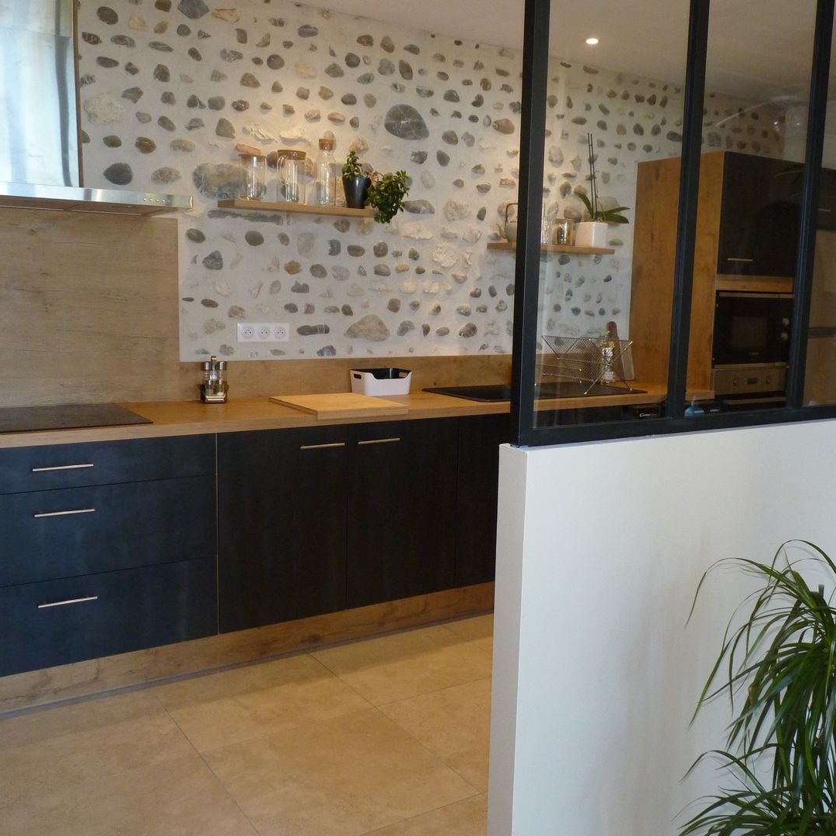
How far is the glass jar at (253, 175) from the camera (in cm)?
344.2
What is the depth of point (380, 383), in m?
3.834
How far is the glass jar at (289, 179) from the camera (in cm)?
352.6
